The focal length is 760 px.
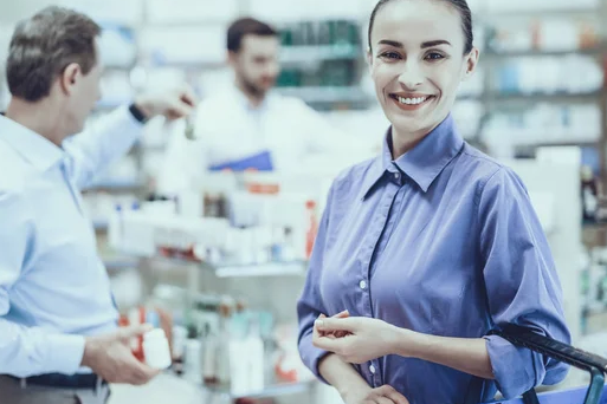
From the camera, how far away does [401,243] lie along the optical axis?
1442 millimetres

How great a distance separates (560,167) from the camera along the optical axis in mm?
3205

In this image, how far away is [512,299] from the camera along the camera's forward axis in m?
1.31

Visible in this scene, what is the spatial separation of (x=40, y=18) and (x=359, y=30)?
20.6ft

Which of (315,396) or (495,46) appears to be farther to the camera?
(495,46)

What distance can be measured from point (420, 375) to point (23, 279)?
110cm

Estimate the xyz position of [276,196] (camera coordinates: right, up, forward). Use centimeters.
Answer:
(-10, 2, 293)

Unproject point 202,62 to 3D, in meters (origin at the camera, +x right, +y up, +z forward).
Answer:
(-1.12, 1.56, 8.47)

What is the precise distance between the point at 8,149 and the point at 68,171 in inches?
8.1

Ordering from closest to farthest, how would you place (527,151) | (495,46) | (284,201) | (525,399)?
(525,399) → (284,201) → (527,151) → (495,46)

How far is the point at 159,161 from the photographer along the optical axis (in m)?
8.48

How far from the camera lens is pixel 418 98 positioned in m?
1.43

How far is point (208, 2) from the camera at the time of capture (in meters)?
8.46

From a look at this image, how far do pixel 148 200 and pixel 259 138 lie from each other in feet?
4.13

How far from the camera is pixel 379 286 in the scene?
1.43m

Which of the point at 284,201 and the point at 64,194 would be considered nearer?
the point at 64,194

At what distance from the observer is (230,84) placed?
8084 mm

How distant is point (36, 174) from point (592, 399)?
148cm

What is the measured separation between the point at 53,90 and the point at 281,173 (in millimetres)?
1246

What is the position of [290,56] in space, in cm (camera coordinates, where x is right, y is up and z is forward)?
(-14, 156, 814)

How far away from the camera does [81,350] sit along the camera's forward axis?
6.36 feet

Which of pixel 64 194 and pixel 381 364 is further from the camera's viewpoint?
pixel 64 194

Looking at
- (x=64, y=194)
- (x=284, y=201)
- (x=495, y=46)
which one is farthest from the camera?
(x=495, y=46)
